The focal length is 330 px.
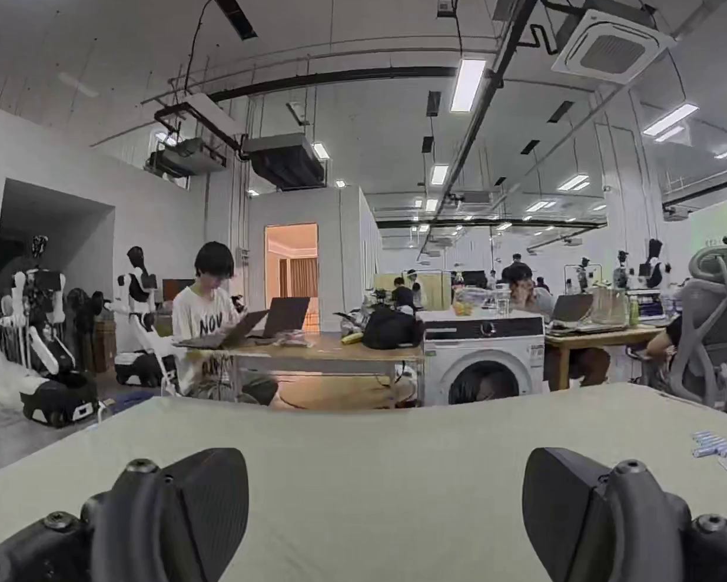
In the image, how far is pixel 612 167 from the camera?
205.30 inches

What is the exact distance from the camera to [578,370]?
5.741 feet

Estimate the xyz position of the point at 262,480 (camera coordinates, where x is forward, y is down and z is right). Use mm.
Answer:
(635, 409, -223)

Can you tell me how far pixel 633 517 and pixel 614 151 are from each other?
7602mm

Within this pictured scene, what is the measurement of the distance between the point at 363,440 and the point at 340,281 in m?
5.66

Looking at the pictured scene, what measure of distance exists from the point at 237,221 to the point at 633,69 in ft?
21.56

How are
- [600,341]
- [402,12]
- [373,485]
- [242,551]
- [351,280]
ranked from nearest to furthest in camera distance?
1. [242,551]
2. [373,485]
3. [600,341]
4. [402,12]
5. [351,280]

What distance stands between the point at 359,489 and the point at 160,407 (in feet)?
2.83

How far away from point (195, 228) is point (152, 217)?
1.12 meters

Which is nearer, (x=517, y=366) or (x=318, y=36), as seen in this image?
(x=517, y=366)

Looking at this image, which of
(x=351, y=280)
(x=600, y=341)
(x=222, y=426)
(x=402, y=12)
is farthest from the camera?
(x=351, y=280)

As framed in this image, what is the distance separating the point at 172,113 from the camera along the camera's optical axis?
3.92m

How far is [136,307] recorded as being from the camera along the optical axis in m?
3.21

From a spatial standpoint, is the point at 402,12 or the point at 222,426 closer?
the point at 222,426

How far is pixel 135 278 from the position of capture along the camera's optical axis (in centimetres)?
315.7

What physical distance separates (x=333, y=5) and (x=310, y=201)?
144.28 inches

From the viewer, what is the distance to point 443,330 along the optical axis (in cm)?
146.4

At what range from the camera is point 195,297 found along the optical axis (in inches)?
67.30

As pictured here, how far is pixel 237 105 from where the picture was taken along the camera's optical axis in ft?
18.30

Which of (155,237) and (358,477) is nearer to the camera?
(358,477)

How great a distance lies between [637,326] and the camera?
140.5cm

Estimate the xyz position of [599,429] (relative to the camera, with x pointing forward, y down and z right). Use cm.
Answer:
(73.0, 38.7, 65.5)

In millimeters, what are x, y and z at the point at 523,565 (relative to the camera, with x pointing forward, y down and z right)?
(340, 399, 226)
